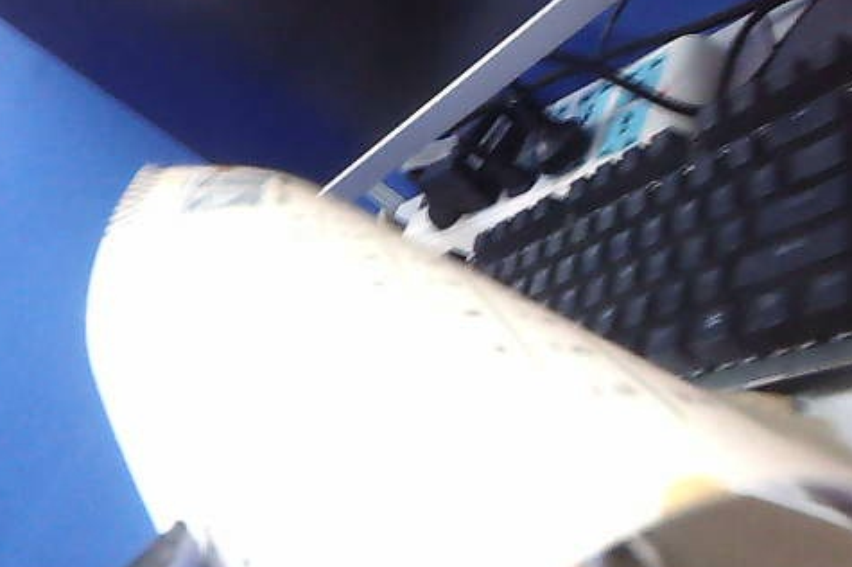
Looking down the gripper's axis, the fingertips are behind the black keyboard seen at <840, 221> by 17.8 cm.
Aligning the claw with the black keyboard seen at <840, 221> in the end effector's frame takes 13.2 cm right and 6.8 cm down.
